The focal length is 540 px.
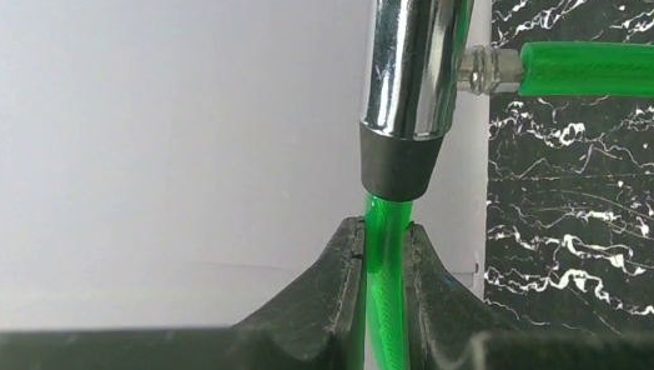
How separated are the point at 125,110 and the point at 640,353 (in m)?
0.693

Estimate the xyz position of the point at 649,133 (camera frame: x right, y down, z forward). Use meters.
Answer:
(0.319, -0.051, 0.497)

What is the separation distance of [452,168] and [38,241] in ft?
1.756

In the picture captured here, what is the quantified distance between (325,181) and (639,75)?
627 millimetres

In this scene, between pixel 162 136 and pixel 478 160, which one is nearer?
pixel 162 136

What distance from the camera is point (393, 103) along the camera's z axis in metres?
0.113

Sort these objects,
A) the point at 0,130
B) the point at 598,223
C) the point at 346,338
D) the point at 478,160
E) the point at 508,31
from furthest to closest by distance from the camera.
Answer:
the point at 478,160
the point at 508,31
the point at 0,130
the point at 598,223
the point at 346,338

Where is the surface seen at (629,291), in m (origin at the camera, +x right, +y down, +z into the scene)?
(0.305, 0.108, 0.513)

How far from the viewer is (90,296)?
0.661 m

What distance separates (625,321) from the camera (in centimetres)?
51.6

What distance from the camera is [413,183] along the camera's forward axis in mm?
126

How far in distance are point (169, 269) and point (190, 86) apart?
22.4 centimetres

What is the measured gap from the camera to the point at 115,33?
0.663 meters

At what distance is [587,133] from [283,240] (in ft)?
1.301

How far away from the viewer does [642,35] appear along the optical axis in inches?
20.11

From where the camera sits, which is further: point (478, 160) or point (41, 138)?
point (478, 160)

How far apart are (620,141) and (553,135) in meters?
0.110

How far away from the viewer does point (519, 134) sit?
27.69 inches

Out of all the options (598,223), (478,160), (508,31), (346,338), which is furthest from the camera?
(478,160)

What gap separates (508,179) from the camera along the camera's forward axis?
0.725 metres

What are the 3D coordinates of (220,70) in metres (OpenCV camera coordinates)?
(-0.132, -0.144, 0.696)

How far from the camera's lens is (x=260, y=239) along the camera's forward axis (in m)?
0.709
